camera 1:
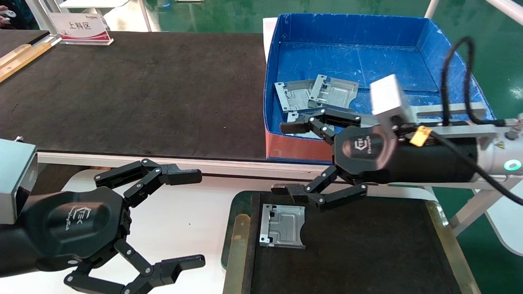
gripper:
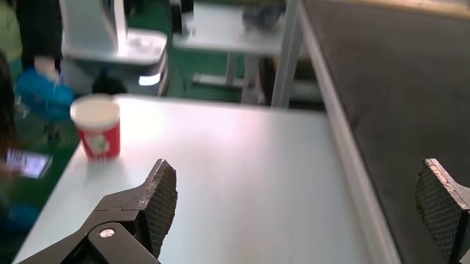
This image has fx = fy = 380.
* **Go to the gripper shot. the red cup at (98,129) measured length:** 4.6 in
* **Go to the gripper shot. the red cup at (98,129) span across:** 2.8 in
